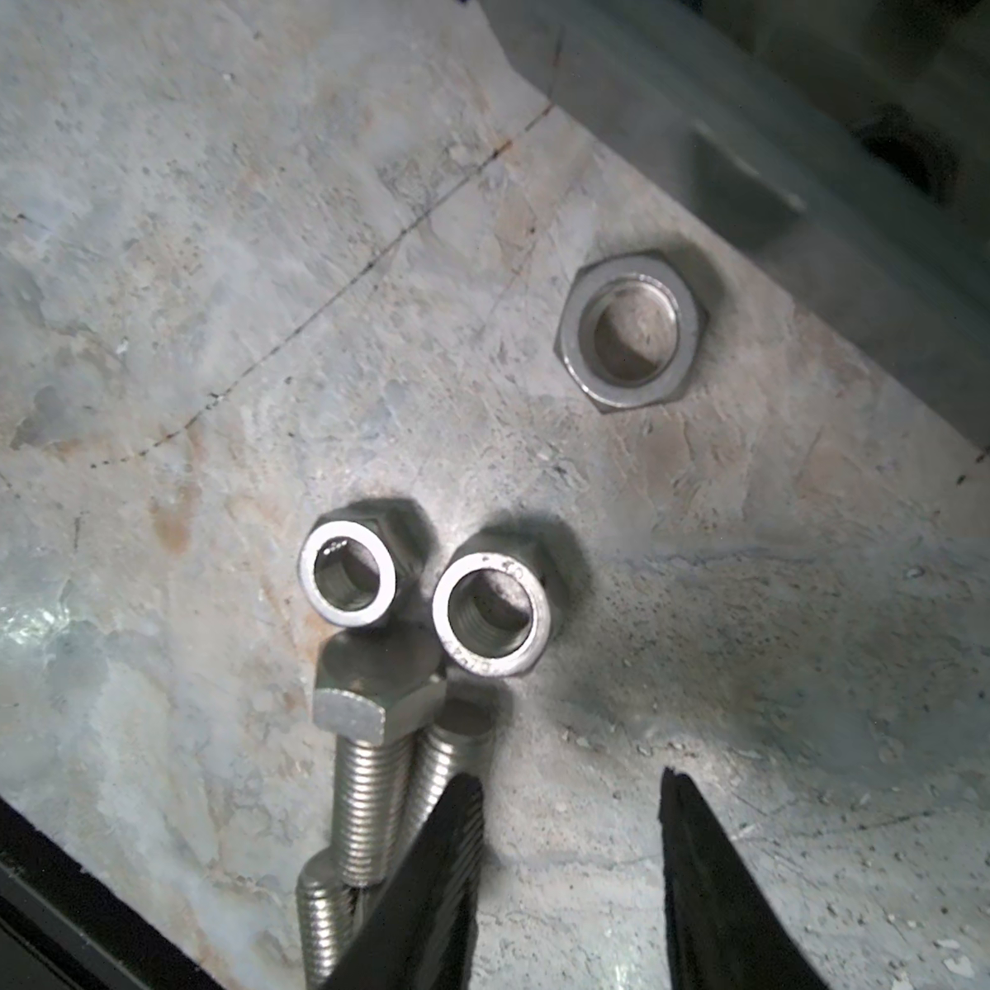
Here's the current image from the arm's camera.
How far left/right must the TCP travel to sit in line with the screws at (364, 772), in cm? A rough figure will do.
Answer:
Something like 4 centimeters to the left.
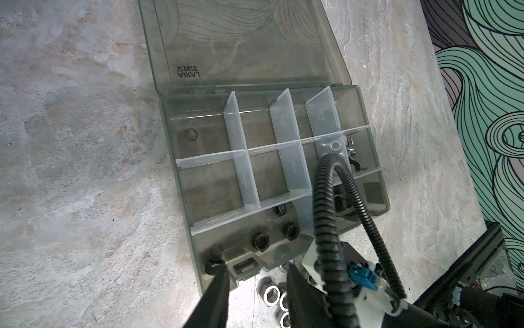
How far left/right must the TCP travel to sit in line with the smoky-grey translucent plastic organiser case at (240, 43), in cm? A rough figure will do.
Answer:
Something like 2 centimeters to the left.
